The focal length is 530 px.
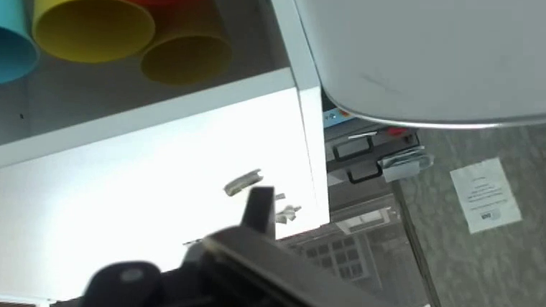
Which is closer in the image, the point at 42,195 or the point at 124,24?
the point at 42,195

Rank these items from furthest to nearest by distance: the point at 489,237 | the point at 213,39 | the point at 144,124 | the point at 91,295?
the point at 489,237 > the point at 213,39 > the point at 144,124 > the point at 91,295

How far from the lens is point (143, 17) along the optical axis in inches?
15.23

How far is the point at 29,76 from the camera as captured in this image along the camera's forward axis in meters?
0.523

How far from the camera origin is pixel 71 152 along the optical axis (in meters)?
0.214

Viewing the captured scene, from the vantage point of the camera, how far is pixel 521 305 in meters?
2.954

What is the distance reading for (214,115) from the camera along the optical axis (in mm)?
212

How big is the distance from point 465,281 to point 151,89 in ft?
9.520

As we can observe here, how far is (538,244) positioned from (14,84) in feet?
10.510

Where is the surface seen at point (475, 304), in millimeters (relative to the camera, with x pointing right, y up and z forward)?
(1160, -868, 2965)

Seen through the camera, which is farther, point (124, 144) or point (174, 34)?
point (174, 34)

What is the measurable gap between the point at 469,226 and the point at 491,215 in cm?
16.1

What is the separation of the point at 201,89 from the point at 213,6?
0.300ft

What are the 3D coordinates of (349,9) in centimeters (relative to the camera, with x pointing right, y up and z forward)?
(3.3, 6.1, 22.0)

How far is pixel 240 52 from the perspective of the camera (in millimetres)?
464

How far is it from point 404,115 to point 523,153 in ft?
11.206

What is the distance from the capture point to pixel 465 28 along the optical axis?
203 millimetres

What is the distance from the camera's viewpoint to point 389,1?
215 millimetres

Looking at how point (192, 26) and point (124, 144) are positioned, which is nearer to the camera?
point (124, 144)

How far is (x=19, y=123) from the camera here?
1.624 ft

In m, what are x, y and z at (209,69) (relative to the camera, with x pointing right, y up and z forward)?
(-0.054, 0.072, 0.456)

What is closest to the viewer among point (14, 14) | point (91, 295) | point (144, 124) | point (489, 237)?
point (91, 295)

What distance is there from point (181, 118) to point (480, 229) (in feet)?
10.506
